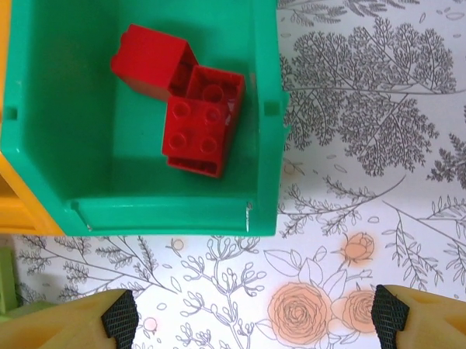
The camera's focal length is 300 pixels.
In the camera picture, the vertical way to aim at the green container at <264, 117> is up.
The distance between the lens and the green container at <264, 117> is 0.125 m.
